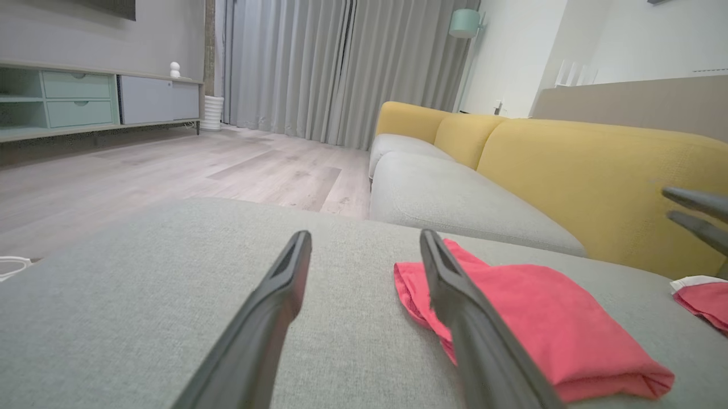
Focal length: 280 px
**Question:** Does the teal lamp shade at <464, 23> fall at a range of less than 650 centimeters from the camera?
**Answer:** Yes

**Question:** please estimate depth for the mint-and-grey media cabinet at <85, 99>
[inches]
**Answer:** Roughly 60.0 inches

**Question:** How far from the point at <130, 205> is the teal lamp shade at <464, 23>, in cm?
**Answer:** Roughly 314.3 centimeters

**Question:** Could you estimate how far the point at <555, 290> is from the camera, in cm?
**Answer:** Roughly 29.6 centimeters

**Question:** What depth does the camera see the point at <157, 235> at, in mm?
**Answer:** Roughly 343 millimeters

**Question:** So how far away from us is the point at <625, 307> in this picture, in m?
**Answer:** Roughly 0.361 meters

